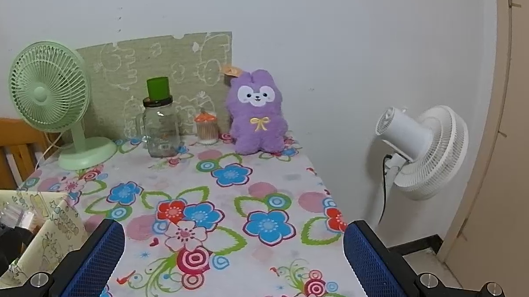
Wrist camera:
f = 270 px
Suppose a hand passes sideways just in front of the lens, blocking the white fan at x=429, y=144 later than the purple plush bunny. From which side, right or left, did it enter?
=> left
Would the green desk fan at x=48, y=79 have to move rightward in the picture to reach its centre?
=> yes
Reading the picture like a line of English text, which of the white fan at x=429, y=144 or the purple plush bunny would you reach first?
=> the purple plush bunny
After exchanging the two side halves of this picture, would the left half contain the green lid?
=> no
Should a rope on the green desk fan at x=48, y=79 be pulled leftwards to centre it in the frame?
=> no
